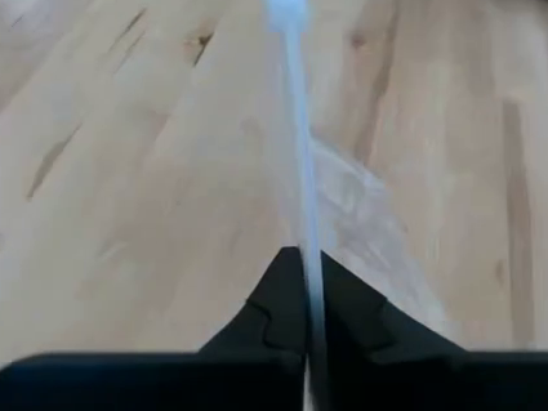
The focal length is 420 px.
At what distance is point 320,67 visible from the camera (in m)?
0.300

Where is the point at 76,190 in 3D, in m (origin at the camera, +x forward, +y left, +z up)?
(0.219, 0.105, 0.008)

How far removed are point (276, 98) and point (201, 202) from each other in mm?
94

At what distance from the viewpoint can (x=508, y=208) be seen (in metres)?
0.270

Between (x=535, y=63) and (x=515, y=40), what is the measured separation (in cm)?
2.8

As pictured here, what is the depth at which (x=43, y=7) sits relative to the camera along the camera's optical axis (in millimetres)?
277

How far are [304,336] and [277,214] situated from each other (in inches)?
6.75

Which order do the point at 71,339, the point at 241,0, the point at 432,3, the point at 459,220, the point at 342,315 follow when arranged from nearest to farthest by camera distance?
the point at 342,315
the point at 71,339
the point at 459,220
the point at 241,0
the point at 432,3

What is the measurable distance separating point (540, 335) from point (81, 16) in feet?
1.134

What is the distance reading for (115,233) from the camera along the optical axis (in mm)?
211

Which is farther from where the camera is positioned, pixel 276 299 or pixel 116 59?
pixel 116 59

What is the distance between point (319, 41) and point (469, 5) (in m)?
0.163

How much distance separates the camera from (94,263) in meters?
0.202

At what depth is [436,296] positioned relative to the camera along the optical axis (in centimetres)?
23.0

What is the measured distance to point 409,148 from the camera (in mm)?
279

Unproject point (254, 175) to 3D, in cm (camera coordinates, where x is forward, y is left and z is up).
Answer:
(24.5, 1.2, 1.7)

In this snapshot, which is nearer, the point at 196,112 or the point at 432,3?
the point at 196,112

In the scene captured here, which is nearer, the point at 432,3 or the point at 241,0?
the point at 241,0

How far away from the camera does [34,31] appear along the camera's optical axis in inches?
10.44

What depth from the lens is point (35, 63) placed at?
0.253 meters

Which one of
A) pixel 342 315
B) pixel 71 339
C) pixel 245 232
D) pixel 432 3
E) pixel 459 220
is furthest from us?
pixel 432 3

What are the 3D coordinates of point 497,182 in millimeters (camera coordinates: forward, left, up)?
(280, -146, 15)

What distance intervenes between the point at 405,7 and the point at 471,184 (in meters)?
0.176
